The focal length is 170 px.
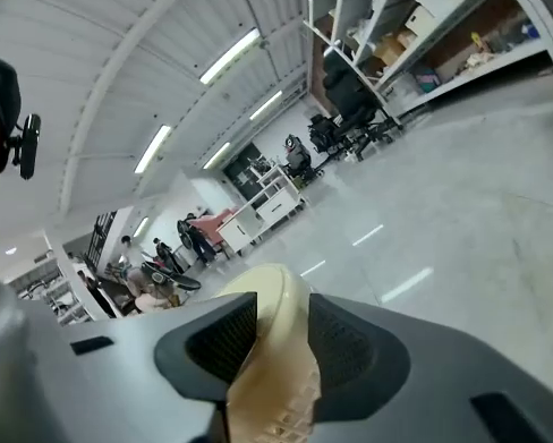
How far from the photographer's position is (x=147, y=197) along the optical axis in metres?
4.417

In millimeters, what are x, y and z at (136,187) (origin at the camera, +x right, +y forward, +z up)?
(-3805, 3898, 881)

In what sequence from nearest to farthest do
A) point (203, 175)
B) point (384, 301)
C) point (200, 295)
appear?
point (384, 301) → point (200, 295) → point (203, 175)

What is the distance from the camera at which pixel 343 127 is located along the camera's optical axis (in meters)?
1.640

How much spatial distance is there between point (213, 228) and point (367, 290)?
2444 mm

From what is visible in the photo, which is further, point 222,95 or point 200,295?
point 222,95

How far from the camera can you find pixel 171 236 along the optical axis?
17.619 ft

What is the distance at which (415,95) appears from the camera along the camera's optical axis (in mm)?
1254

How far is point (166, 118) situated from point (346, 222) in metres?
3.849

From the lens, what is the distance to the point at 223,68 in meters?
2.672

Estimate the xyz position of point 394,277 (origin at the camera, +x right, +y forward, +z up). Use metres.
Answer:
(0.266, 0.330, -0.129)

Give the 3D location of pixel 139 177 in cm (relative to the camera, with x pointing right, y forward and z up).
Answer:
(-352.0, 369.3, 109.6)

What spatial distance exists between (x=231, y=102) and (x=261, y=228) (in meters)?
3.844

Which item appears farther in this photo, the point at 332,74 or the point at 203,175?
the point at 203,175

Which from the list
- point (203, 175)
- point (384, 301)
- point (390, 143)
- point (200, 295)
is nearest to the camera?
point (384, 301)

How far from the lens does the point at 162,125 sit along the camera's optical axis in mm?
2424

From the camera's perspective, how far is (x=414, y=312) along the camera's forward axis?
0.758 ft

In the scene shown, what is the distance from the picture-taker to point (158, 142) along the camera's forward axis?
8.651 feet

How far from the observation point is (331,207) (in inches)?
44.70

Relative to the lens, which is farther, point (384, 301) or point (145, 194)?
point (145, 194)

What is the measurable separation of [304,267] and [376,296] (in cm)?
38.9

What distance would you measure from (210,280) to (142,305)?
42.05 inches

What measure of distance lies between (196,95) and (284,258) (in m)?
3.723
